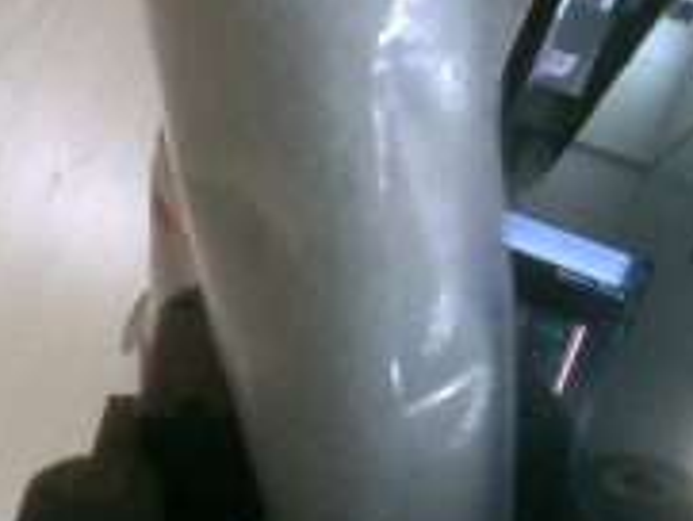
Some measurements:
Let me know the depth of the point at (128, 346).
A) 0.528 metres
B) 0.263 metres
A
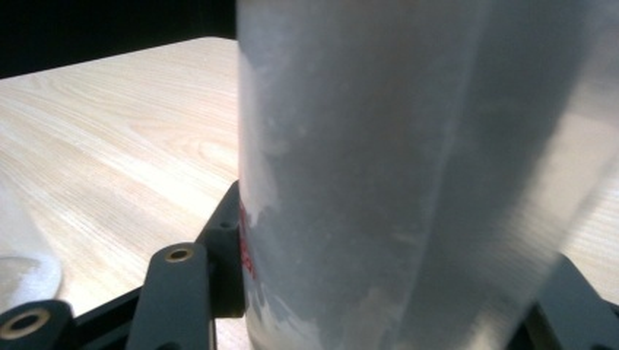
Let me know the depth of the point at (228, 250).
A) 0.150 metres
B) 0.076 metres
B
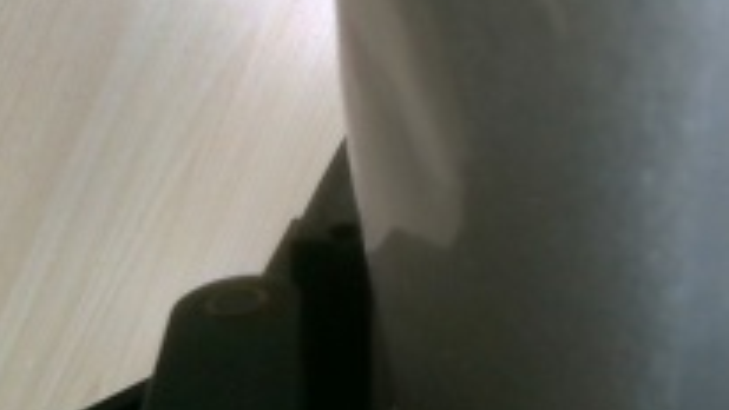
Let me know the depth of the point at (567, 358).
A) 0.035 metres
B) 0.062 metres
B
